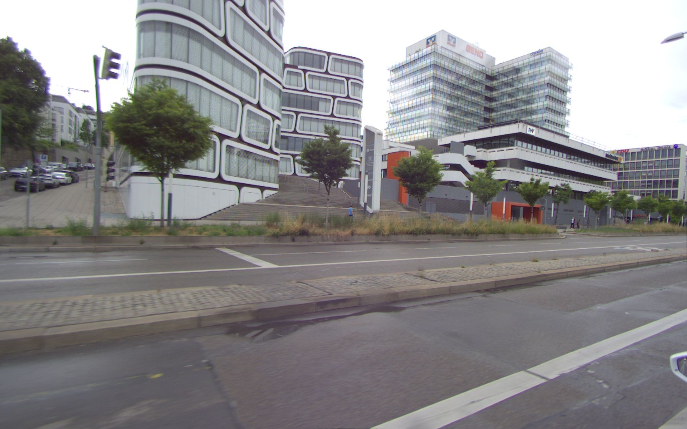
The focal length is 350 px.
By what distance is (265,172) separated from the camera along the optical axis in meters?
34.8

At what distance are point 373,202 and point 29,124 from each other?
6525 cm

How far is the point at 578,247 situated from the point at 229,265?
66.3 feet

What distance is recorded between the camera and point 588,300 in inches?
267

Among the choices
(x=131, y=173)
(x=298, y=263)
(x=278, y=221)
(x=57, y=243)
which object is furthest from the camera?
(x=131, y=173)

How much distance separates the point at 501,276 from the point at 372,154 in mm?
28566

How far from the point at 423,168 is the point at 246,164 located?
1614 cm

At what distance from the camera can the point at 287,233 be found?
18.2 m

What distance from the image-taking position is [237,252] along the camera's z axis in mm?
13156

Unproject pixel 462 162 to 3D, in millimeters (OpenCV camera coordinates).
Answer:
(20619, -9277, 62597)

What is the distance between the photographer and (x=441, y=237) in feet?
79.8

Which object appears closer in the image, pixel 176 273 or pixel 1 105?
pixel 176 273

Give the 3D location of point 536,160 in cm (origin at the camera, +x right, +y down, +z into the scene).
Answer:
(3704, -1061, 6838)

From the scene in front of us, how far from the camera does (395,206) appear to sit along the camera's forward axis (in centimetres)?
4415

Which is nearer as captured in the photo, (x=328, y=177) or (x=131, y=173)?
(x=328, y=177)

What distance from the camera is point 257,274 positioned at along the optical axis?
8.55m

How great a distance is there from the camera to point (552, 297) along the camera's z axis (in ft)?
23.0

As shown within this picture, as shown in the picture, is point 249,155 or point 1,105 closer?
point 249,155

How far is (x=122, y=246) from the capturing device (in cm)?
1379

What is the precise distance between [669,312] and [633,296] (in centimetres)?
125

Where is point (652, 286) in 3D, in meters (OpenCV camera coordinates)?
(7.37, 1.62, 8.48)

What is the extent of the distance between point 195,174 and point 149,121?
11543 millimetres

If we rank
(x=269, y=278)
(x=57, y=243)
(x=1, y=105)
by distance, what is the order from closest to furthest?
1. (x=269, y=278)
2. (x=57, y=243)
3. (x=1, y=105)
